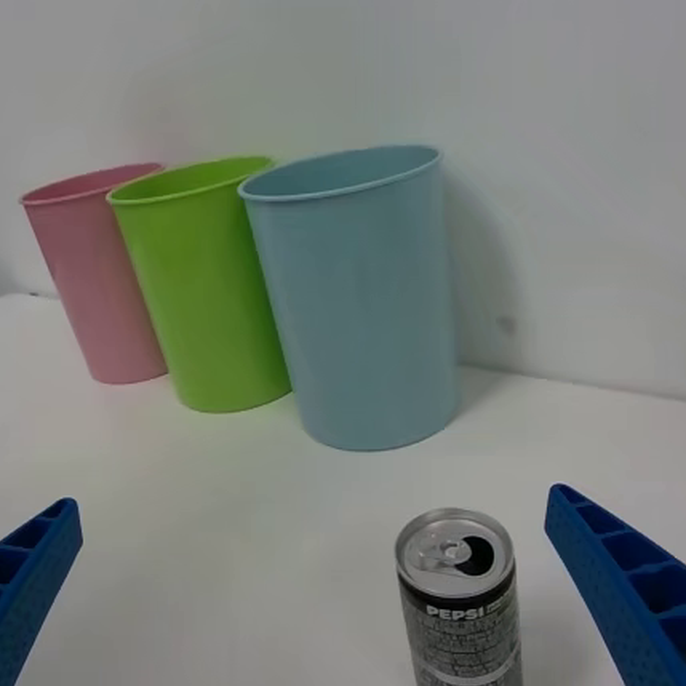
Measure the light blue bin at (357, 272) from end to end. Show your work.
Real span: about 26.5 cm
Edge pixels: (334, 154), (412, 441)
Span in the image = sqrt((412 - 334)^2 + (441 - 154)^2) = 297 px
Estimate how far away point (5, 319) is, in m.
1.043
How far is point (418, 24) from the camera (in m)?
0.511
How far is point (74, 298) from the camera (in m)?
0.691
